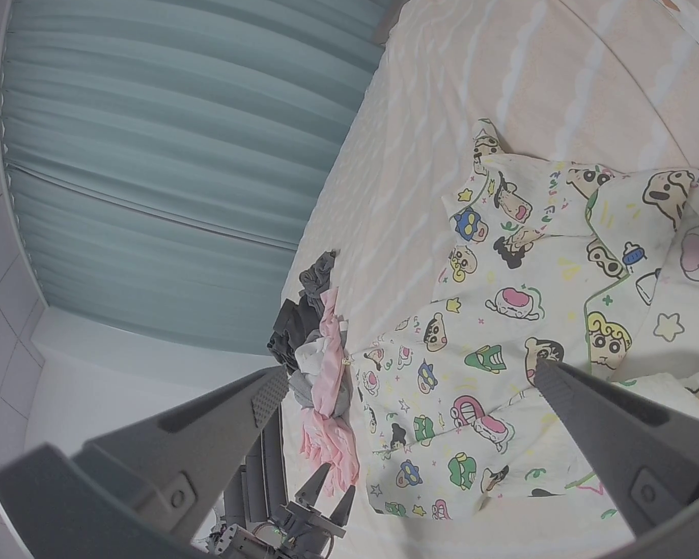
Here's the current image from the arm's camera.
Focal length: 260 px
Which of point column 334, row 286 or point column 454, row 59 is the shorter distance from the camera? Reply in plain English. Between point column 334, row 286 and point column 454, row 59, the lens is nearest to point column 454, row 59.
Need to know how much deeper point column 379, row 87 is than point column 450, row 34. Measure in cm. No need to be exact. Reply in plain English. Point column 379, row 87 is farther from the camera than point column 450, row 34 by 54 centimetres.
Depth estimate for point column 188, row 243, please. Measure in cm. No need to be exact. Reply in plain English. Point column 188, row 243 appears at a camera distance of 174 centimetres.
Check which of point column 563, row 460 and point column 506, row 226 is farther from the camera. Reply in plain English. Comparing point column 563, row 460 with point column 506, row 226, the object at greater depth is point column 506, row 226.
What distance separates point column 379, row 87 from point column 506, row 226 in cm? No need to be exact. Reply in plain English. Point column 379, row 87 and point column 506, row 226 sit about 84 centimetres from each other.
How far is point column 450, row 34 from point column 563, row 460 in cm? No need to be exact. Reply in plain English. A string stretched from point column 450, row 34 to point column 563, row 460 would measure 51 centimetres.
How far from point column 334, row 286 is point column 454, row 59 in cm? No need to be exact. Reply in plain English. The actual distance between point column 454, row 59 and point column 334, row 286 is close to 67 centimetres.
